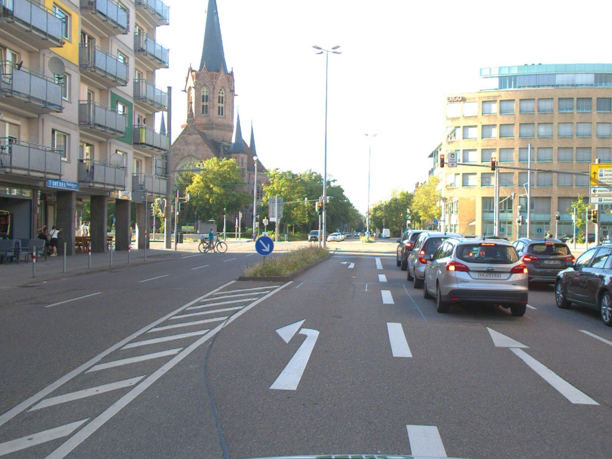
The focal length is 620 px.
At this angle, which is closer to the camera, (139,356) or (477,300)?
(139,356)

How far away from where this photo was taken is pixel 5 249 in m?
23.8

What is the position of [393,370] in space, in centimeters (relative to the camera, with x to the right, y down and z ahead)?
(100, 153, 700)

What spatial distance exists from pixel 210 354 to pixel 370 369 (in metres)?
2.09

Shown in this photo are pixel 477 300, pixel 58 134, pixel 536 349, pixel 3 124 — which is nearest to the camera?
pixel 536 349

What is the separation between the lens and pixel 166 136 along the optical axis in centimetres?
4292

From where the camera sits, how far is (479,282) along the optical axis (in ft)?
38.1

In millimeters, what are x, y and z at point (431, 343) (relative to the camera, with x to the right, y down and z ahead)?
(1811, 1577, 8878)

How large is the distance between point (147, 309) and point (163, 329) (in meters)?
2.75

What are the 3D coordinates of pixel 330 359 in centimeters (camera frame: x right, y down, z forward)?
(30, 154, 766)

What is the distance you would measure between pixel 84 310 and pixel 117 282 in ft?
22.6

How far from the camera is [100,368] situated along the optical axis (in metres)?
7.09

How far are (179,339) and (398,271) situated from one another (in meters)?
16.5

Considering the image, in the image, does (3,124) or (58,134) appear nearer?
(3,124)

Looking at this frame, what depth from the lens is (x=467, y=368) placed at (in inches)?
287

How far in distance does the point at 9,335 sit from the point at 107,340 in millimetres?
1742

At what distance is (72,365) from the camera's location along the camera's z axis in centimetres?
735

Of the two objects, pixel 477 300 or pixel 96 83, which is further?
pixel 96 83

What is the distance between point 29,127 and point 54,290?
46.3ft

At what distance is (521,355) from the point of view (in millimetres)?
8054

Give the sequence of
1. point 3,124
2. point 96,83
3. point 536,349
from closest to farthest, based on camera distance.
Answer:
point 536,349, point 3,124, point 96,83

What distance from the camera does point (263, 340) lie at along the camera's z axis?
876cm

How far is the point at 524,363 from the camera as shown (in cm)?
755
